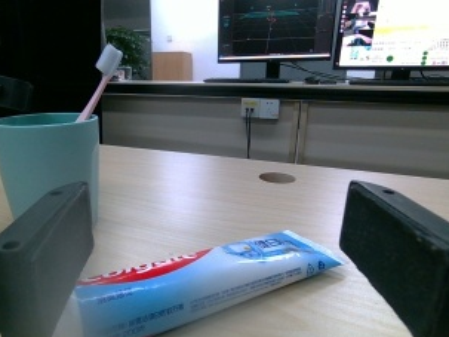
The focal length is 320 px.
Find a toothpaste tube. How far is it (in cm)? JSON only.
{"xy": [129, 303], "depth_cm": 15.8}
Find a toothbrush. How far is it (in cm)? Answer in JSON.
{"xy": [107, 63], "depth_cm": 29.4}
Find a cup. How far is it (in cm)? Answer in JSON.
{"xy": [46, 146], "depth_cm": 24.0}
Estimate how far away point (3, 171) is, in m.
0.254
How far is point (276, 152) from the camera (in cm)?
147.4
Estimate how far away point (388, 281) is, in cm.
7.9
